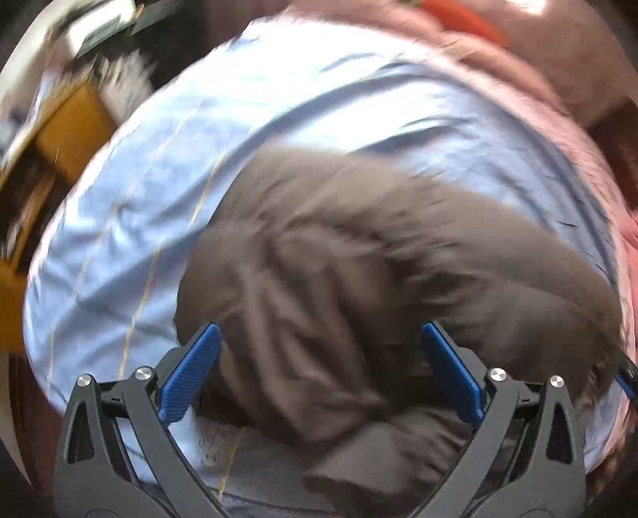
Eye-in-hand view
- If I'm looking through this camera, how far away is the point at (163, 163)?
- 28.1 centimeters
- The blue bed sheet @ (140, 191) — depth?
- 26.1 centimeters
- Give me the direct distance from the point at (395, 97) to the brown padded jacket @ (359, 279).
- 40.0 centimeters
